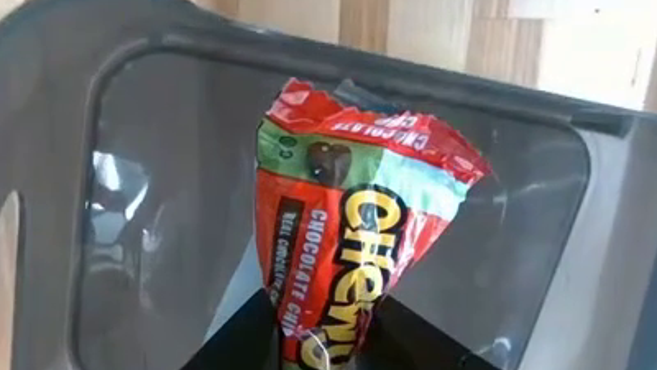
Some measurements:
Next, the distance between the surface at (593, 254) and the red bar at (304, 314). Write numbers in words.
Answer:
seven inches
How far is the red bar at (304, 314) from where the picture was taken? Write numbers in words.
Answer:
three inches
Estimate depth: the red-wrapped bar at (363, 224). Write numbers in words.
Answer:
three inches
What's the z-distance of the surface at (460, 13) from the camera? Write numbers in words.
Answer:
seven inches
